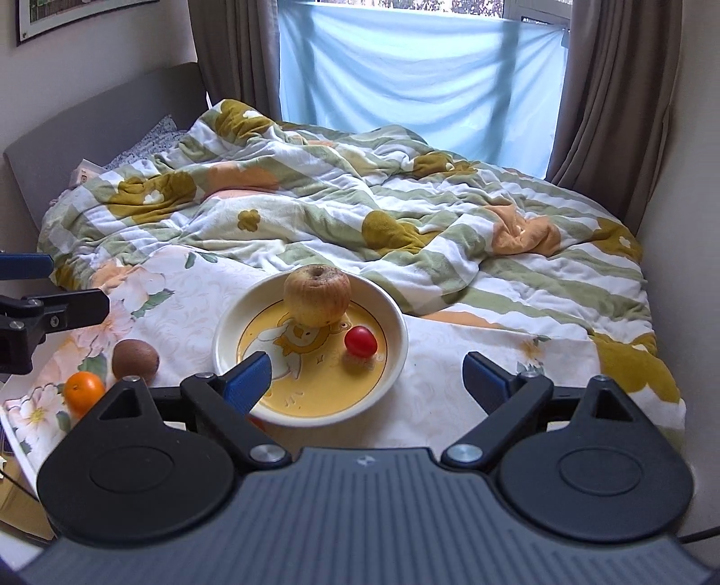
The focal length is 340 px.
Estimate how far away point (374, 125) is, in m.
1.458
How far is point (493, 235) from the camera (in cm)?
75.6
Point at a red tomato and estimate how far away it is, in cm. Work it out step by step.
Pixel: (361, 342)
Edge pixels: (353, 327), (368, 357)
Span in pixels = sqrt((368 - 353)^2 + (357 - 327)^2) = 34 px
Real span: about 3.4 cm
Distance from the camera = focal length * real span / span in pixels = 340 * 3.4 / 34 = 34.0 cm
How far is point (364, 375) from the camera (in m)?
0.324
